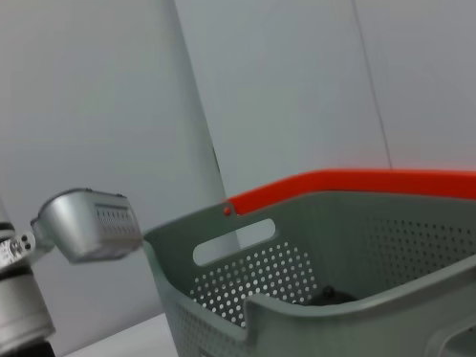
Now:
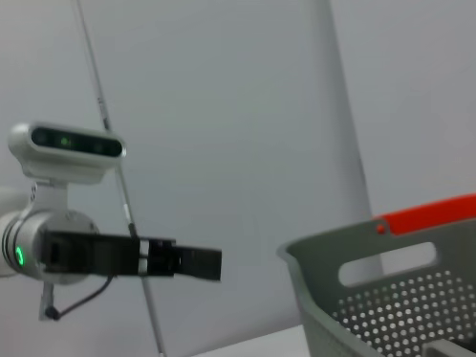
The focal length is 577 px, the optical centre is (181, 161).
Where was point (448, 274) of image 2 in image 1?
[287, 245]
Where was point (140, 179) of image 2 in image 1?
[1, 184]
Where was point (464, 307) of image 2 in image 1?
[302, 273]
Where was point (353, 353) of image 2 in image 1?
[199, 321]
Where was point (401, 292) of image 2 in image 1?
[248, 265]
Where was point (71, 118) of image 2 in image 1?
out of view
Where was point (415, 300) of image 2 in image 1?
[260, 271]
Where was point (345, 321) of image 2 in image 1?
[201, 297]
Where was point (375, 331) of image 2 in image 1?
[228, 303]
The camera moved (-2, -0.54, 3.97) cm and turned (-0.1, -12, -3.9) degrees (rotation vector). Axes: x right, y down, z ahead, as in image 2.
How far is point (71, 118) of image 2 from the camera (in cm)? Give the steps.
Same point in image 1: out of view, so can't triangulate
Depth by eye ≈ 80.6 cm
